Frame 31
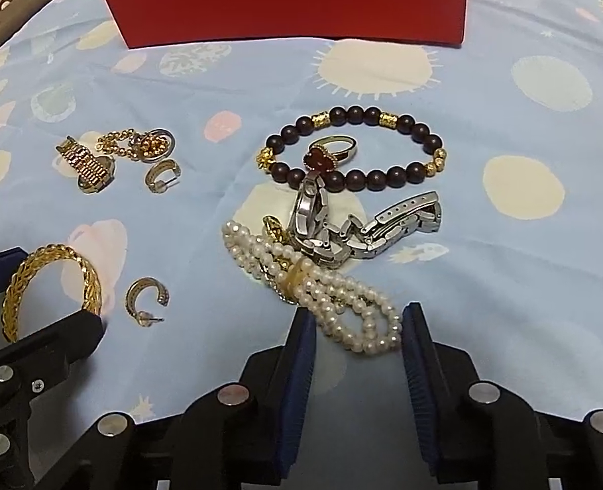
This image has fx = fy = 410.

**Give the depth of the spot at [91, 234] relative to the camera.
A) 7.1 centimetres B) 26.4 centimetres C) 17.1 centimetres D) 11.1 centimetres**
C)

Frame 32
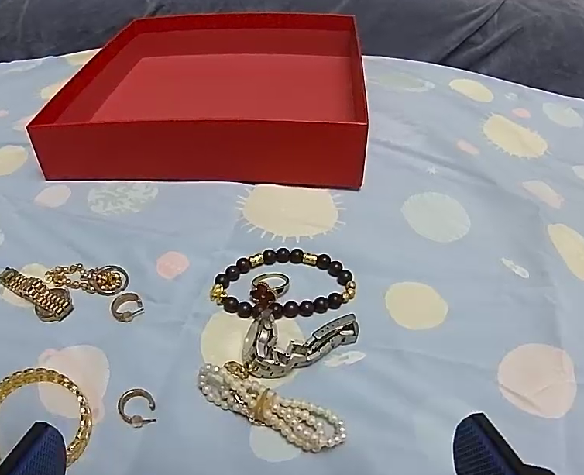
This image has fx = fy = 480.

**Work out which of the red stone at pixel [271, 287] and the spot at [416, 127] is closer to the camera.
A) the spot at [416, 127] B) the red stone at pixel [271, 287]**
B)

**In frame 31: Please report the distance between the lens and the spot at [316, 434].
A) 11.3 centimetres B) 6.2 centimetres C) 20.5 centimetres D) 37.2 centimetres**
A)

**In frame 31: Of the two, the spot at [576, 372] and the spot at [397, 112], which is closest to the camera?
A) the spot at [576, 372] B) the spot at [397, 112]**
A)

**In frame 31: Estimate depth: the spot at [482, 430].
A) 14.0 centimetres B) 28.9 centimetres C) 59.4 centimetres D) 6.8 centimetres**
D)

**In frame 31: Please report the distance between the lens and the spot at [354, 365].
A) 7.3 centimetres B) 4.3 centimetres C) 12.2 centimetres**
C)

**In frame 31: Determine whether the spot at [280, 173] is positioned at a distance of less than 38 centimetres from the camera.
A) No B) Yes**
B)

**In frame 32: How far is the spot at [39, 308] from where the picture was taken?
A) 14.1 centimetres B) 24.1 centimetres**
B)

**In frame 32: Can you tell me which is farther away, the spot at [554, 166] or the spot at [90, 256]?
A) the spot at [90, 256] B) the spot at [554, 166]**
B)

